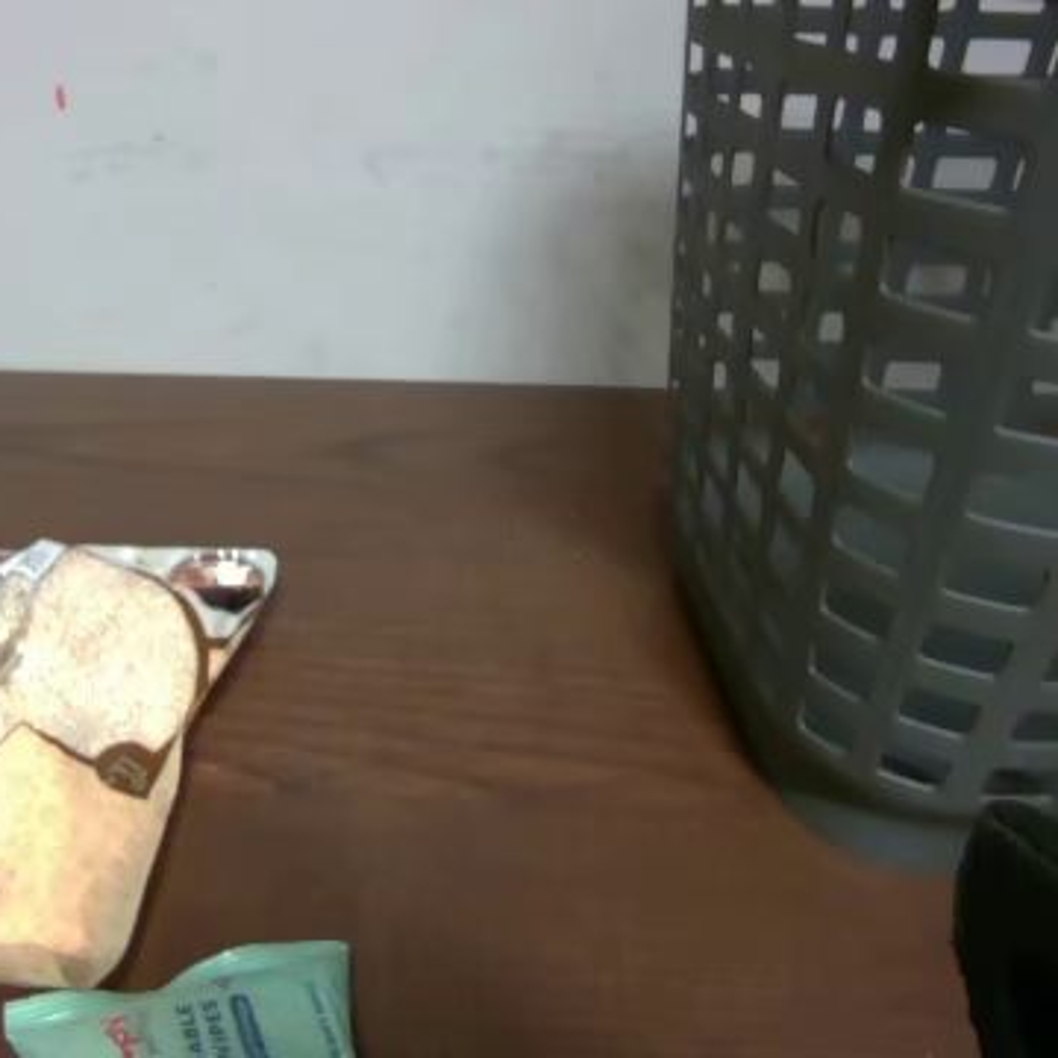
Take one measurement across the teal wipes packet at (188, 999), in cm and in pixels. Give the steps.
Actual span ≈ 8.1 cm
Endpoints: (19, 999), (348, 999)
Apparent span = 348 − 19 = 329 px
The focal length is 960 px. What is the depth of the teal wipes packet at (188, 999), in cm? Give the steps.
Depth = focal length × actual span / apparent span = 960 × 8.1 / 329 = 23.6 cm
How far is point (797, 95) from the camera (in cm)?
25.7
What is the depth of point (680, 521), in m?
0.416
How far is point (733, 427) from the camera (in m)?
0.321
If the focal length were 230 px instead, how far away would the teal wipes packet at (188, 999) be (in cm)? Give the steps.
Depth = focal length × actual span / apparent span = 230 × 8.1 / 329 = 5.7 cm
